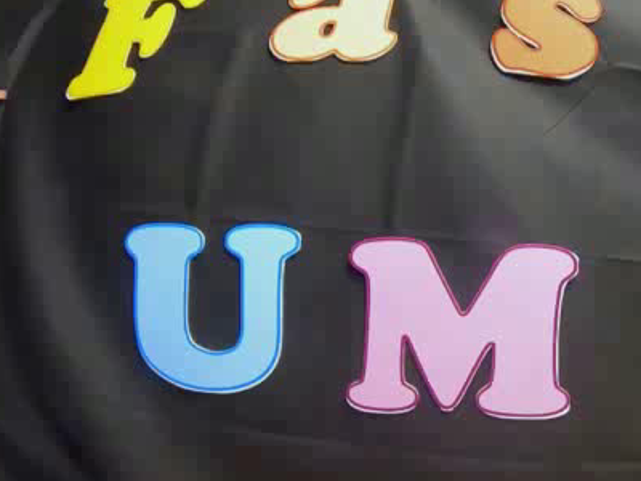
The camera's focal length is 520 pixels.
I want to know how far pixel column 473, row 327 is from pixel column 305, row 122. Use centimetres. Return JSON. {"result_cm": 49.0}
checking depth order, pixel column 305, row 122 or pixel column 473, row 327 nearer the camera? Return JSON. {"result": "pixel column 473, row 327"}
Any idea how far pixel column 391, row 377 is from pixel column 475, row 146? Use centimetres. Return JSON. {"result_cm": 44.4}
How much extra depth does pixel column 93, row 334 have over pixel column 391, row 377? Use centimetres. Return JSON. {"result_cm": 16.0}
What is the depth value of pixel column 282, row 84? Use centimetres. Return JSON. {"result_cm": 93.2}
How far does pixel column 475, row 146 lie from the point of view of this shot? Use centimetres. Return JSON. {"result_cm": 82.2}
Can you measure pixel column 93, row 334 to pixel column 125, row 343? Use centimetres. Return JSON. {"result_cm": 8.3}
Depth estimate for pixel column 125, row 343, please. Use centimetres. Return JSON. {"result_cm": 92.1}
